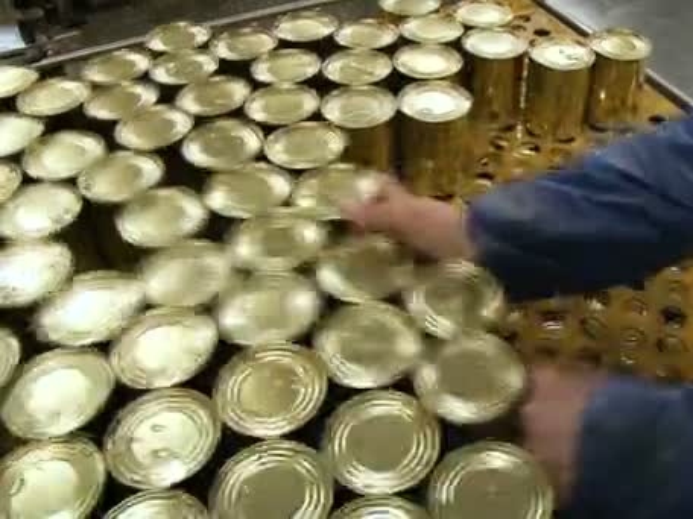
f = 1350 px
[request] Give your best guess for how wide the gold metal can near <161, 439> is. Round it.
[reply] Approximately 7 cm.
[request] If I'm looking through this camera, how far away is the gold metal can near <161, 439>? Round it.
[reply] Approximately 83 cm.
